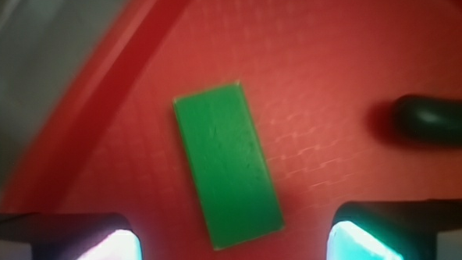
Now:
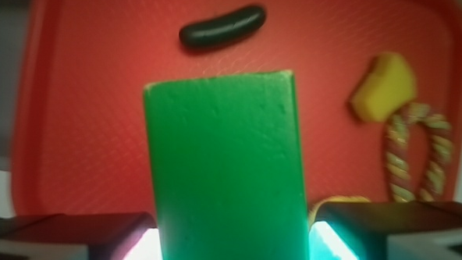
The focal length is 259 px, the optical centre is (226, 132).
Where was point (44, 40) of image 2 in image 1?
[153, 24]
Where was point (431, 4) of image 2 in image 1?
out of view
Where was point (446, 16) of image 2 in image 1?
out of view
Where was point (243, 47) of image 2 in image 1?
[461, 158]
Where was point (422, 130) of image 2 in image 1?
out of view
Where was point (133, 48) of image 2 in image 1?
[294, 94]
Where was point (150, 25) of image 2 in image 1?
[335, 68]
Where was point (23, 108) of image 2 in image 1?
[64, 127]
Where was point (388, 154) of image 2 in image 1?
out of view
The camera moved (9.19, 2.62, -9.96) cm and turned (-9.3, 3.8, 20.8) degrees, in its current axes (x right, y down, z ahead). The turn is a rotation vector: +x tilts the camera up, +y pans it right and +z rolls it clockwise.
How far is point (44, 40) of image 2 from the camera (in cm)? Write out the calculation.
Same point in image 1: (153, 24)
Lens distortion: too large to triangulate
Depth ≈ 20.1 cm
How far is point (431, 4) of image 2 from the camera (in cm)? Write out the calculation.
Same point in image 1: out of view, so can't triangulate
Depth ≈ 24.4 cm
